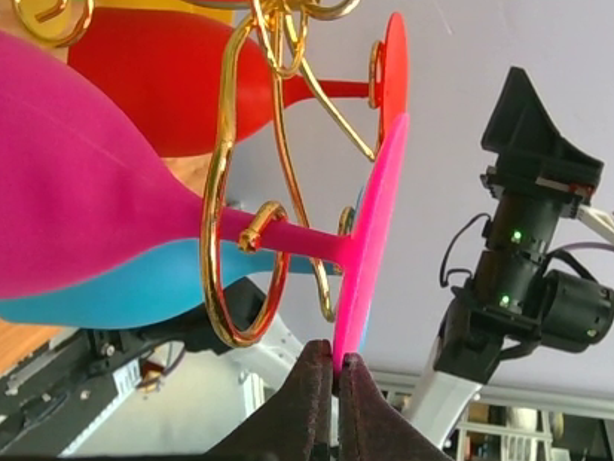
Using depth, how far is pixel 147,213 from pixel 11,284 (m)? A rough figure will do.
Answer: 0.04 metres
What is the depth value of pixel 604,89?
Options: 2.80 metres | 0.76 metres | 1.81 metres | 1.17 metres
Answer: 0.76 metres
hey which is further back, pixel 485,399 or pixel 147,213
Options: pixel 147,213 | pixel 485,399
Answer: pixel 485,399
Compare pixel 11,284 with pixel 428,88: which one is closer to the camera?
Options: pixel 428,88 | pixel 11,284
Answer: pixel 11,284
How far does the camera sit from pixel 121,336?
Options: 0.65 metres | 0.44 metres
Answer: 0.65 metres
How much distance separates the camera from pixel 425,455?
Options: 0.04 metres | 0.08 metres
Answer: 0.08 metres
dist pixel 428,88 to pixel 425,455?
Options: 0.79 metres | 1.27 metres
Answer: 0.79 metres
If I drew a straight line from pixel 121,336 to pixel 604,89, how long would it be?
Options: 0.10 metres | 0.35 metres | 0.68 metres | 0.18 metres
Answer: 0.68 metres
